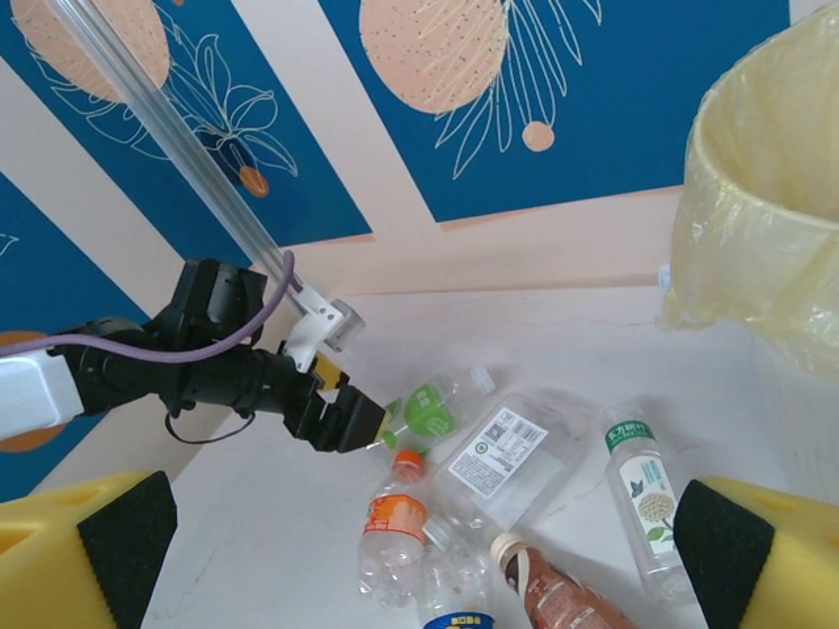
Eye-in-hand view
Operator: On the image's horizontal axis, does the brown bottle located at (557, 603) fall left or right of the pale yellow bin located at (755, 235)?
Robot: Left.
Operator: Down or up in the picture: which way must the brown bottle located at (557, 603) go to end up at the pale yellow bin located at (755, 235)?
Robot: Up.
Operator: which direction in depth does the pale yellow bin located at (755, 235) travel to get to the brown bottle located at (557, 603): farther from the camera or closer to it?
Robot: Farther.
